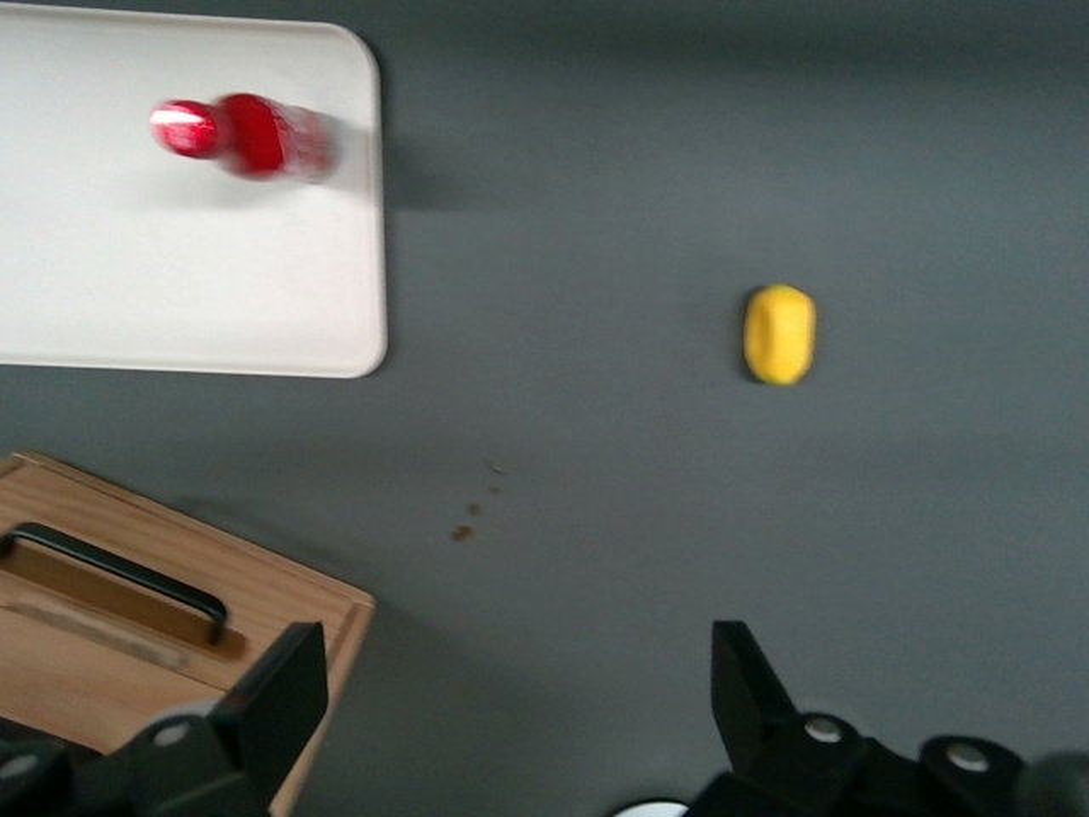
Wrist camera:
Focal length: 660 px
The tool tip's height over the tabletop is 41.8 centimeters.
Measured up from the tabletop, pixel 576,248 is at 0.0 centimeters.
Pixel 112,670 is 18.1 centimeters above the tabletop.
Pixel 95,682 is 19.3 centimeters above the tabletop.
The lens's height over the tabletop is 54.8 centimeters.
